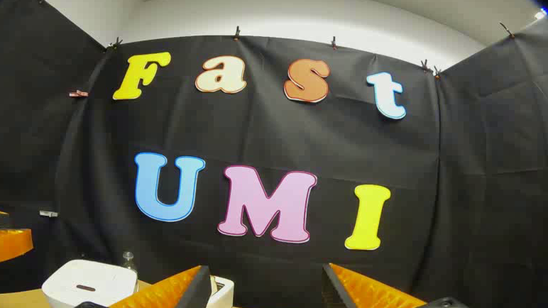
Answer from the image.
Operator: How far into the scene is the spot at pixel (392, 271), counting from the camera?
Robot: 78.1cm.
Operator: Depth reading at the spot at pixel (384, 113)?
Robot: 99.4cm.
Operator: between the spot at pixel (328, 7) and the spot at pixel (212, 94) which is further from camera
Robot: The spot at pixel (328, 7).
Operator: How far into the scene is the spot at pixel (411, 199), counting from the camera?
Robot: 87.3cm.
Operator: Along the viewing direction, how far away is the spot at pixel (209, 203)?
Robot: 86.6cm.
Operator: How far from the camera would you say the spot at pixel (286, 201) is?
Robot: 86.8cm.
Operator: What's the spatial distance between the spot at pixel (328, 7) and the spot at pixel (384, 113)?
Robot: 100.6cm.
